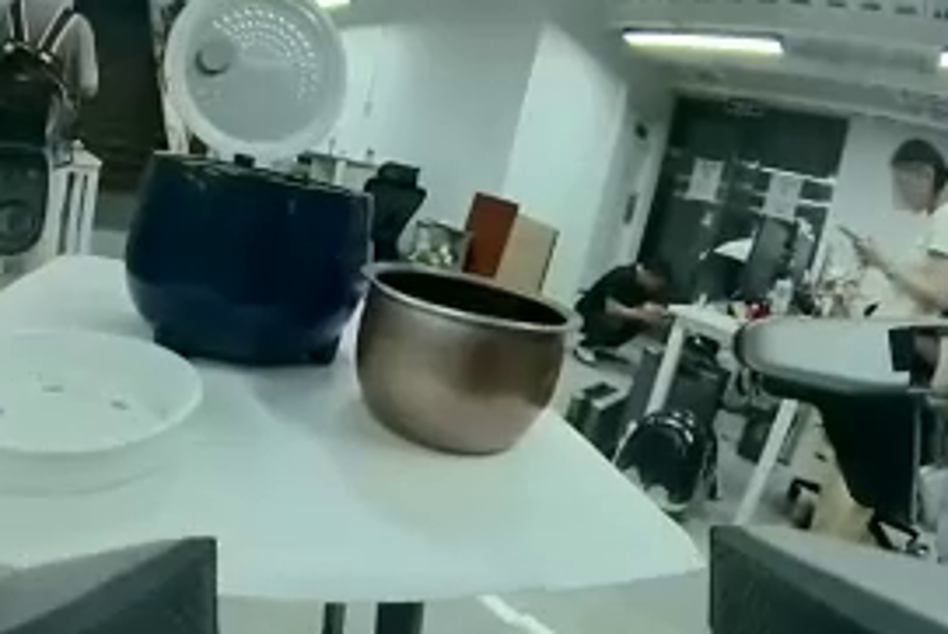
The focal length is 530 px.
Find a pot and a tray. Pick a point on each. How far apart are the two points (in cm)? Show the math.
Pot: at (463, 359), depth ~ 44.1 cm
Tray: at (61, 401), depth ~ 36.5 cm
Gap across the image ~ 33.0 cm
Depth gap = 44.1 - 36.5 = 7.6 cm
Total distance = sqrt(gap across the image**2 + depth gap**2) = sqrt(33.0**2 + 7.6**2) = 33.9 cm
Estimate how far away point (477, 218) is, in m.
3.876
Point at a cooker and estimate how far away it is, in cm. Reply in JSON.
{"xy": [246, 257], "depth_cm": 50.0}
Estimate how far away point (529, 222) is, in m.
3.847
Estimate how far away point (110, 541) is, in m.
0.257
